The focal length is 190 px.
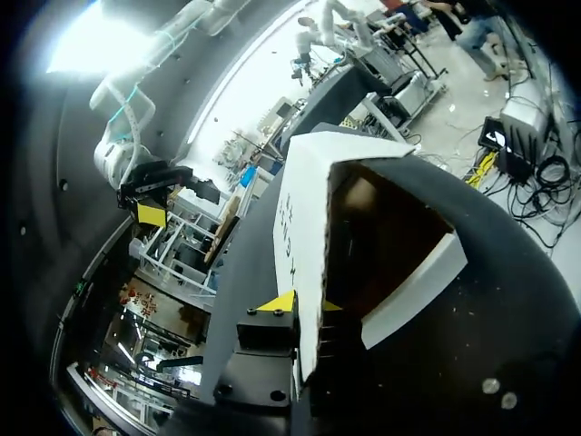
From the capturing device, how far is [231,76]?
3.286 metres

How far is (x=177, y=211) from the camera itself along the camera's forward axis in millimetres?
3451

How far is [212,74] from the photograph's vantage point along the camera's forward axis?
9.470 feet

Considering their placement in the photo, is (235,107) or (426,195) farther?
(235,107)

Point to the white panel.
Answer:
[309,191]

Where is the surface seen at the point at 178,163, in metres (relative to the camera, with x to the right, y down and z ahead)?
(-3.086, -1.559, 4.010)

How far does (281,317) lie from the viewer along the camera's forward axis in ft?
0.245

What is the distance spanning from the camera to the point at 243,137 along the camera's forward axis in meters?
4.063

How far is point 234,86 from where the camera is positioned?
3.473m

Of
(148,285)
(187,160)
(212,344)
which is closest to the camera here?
(212,344)

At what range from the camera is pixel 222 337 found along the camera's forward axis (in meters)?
0.390

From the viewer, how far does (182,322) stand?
2.558 m

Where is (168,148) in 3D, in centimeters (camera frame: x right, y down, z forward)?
(-323.4, -189.1, 364.6)

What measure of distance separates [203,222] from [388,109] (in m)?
3.775

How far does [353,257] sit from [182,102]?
4890mm

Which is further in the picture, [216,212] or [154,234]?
[216,212]

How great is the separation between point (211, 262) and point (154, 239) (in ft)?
5.568

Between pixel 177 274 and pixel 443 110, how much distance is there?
369.1 centimetres
